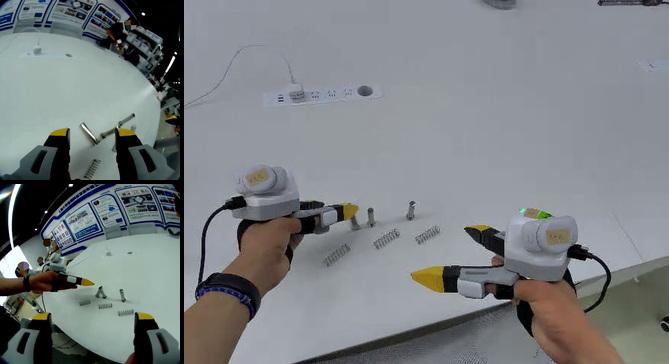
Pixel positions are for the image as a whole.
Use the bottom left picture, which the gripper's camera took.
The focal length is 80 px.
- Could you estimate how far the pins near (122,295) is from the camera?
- approx. 9.2 inches
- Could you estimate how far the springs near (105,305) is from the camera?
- approx. 10.5 inches
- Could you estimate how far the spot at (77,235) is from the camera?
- approx. 105.0 inches
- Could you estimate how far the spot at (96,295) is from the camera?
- approx. 12.7 inches
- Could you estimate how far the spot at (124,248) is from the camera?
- approx. 24.3 inches
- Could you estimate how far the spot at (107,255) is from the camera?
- approx. 23.5 inches
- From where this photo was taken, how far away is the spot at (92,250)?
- approx. 37.3 inches
